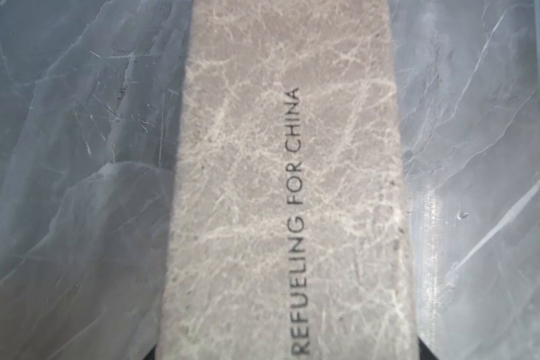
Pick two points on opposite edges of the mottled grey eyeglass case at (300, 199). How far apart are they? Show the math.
Actual size ≈ 6.6 cm
Edges: (174, 199), (404, 199)
Size in pixels = 404 - 174 = 230 px
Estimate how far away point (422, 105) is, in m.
0.256
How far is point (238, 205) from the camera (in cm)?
8.0
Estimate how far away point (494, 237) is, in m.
0.236
